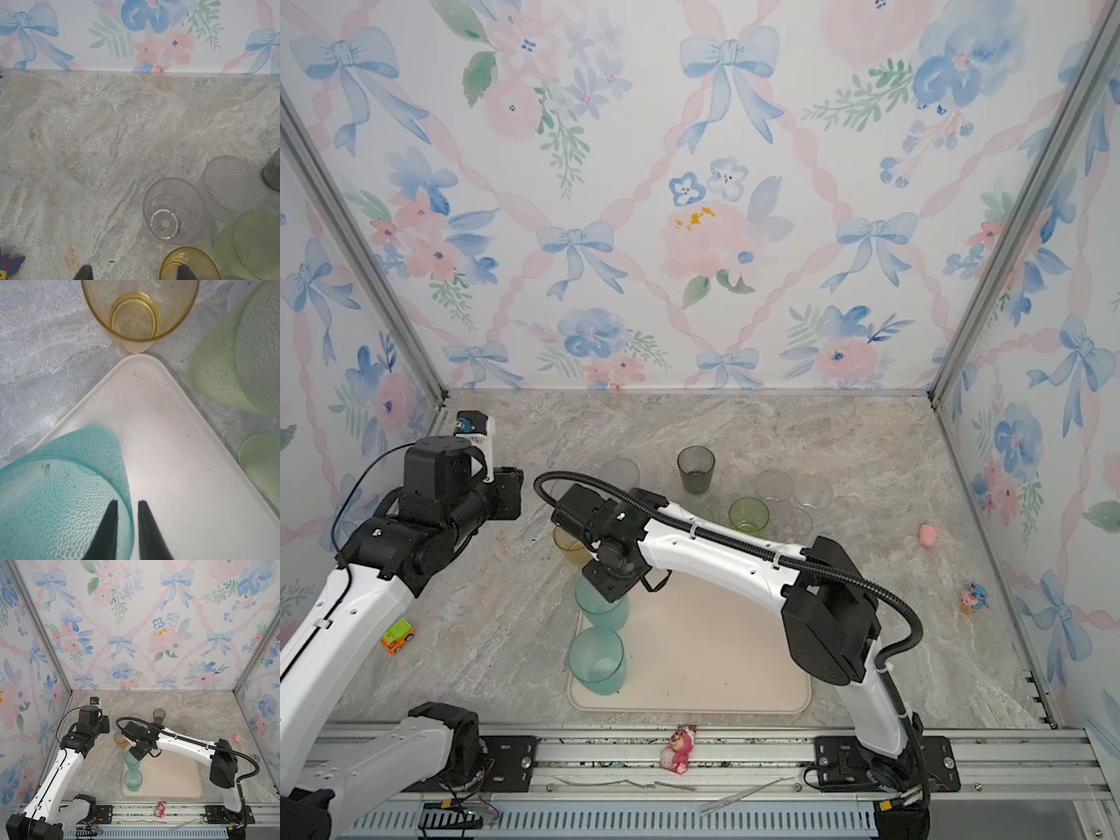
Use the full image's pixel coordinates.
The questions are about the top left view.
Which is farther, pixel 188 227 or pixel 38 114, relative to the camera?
pixel 38 114

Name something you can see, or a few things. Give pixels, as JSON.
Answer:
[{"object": "yellow glass", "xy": [203, 270]}]

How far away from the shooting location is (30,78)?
49.7 cm

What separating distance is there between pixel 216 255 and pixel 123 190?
179 millimetres

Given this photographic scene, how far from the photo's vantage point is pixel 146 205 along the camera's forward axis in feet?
0.873

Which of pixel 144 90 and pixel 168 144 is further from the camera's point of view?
pixel 144 90

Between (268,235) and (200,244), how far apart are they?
111 mm

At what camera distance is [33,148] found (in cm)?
40.0

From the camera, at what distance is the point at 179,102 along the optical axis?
0.484 m

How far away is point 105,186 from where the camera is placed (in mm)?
367

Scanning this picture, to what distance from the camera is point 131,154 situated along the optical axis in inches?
15.91

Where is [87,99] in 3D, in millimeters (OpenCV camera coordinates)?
(-121, -83, 472)

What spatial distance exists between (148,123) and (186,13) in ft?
0.755

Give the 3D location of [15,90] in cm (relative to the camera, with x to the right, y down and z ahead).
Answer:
(-28.6, -10.3, 47.5)

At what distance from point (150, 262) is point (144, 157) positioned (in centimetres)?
17.4

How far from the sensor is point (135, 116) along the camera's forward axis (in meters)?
0.454

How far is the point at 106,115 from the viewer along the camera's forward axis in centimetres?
45.1

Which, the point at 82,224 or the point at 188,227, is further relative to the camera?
the point at 82,224
